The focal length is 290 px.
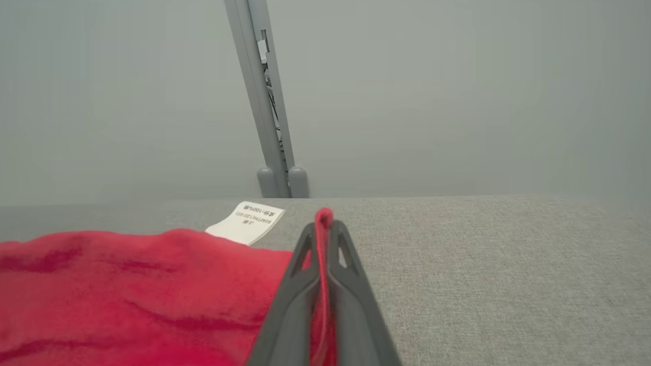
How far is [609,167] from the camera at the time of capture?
1.747 ft

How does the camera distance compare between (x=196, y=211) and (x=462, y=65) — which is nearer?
(x=196, y=211)

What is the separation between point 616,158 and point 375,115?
43.6 cm

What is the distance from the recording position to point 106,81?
58.0cm

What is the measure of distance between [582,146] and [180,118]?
2.489ft

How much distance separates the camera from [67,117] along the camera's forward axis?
63.3 centimetres

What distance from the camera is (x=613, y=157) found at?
523 mm

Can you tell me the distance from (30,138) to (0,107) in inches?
3.30

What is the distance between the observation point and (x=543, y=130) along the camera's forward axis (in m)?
0.521

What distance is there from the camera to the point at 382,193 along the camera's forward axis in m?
0.642

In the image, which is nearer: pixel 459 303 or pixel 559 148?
pixel 459 303

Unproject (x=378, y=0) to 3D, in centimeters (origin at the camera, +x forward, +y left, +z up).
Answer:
(46.0, -7.9, 27.4)

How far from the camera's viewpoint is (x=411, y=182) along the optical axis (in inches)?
24.42

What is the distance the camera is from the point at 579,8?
42.5 cm

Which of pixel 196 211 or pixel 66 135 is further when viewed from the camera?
pixel 66 135

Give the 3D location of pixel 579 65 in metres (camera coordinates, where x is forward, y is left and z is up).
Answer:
(0.462, -0.390, 0.181)

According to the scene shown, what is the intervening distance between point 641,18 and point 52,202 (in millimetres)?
1295
